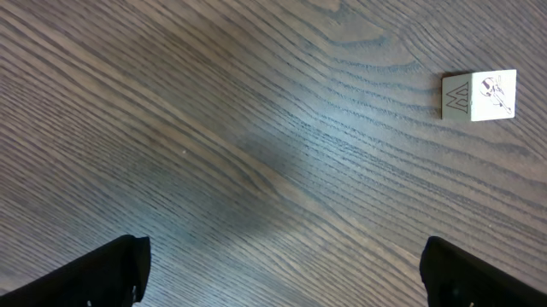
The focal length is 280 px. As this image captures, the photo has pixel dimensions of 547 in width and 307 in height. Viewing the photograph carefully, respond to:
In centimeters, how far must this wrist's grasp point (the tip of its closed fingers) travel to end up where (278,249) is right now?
12.1

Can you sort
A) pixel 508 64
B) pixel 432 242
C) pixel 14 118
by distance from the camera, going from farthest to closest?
pixel 508 64 → pixel 14 118 → pixel 432 242

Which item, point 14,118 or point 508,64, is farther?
point 508,64

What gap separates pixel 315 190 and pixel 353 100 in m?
0.071

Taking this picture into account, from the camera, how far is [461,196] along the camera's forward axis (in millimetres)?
218

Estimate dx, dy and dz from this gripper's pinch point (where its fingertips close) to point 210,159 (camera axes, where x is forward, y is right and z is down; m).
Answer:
(0.101, -0.044, -0.030)

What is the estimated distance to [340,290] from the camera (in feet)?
0.719

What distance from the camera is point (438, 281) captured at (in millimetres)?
85

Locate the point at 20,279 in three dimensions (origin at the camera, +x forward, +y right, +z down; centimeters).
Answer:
(19.6, -18.1, 8.9)

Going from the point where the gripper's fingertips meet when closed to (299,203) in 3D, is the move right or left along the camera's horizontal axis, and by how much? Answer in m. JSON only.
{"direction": "right", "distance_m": 0.019}

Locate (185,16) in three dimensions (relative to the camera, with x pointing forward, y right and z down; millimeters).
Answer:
(183, -59, -92)

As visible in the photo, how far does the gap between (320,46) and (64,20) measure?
6.63 inches

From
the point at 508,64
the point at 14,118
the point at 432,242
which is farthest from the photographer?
the point at 508,64

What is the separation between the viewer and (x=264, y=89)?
19.4 cm

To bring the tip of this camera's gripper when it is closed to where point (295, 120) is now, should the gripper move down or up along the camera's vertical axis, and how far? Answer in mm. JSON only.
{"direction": "up", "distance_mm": 57}

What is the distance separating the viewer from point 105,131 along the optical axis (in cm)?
18.8

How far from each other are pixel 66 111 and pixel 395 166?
235 mm

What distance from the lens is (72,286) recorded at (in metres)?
0.065

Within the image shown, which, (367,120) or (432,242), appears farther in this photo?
(367,120)

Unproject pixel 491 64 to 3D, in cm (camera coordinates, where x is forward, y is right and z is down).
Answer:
(20.5, 16.1, -6.7)

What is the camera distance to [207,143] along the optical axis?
0.640ft

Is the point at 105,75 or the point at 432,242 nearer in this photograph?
the point at 432,242

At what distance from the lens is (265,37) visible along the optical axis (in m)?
0.189

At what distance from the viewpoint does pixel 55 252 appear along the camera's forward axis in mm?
196

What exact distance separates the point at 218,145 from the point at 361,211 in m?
0.118

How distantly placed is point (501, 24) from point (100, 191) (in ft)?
1.025

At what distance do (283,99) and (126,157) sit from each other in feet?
0.380
